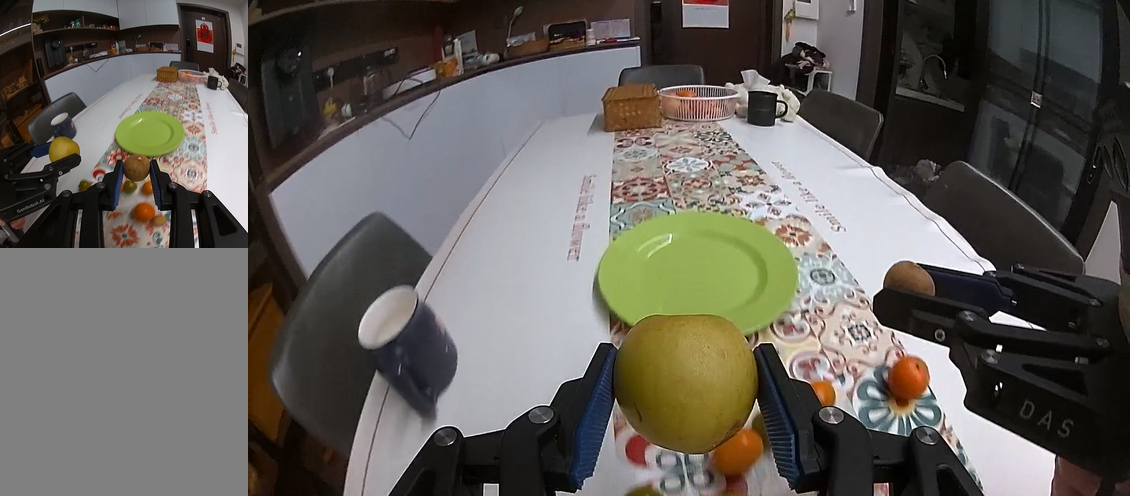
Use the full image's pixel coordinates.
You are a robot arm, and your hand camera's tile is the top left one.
What's the distance to the small round brown fruit at pixel (136,167) from the camera position?
9.8 cm.
Which is closer to where the photo was taken from, the pear at pixel (64,146) or the spot at pixel (86,119)?
The pear at pixel (64,146).
Of the spot at pixel (230,184) and the green plate at pixel (150,133), which sits deeper in the scene?
The green plate at pixel (150,133).
What depth would a depth sensor at the camera report for the spot at pixel (233,142)?
26.1 cm.
Which of the two, the spot at pixel (173,57) or the spot at pixel (190,114), is further from the camera?
The spot at pixel (173,57).
I want to know how far the spot at pixel (130,113) is from the camera.
49.6 cm.
From this vantage point, how far off is the spot at pixel (160,194)?
6.4 cm.
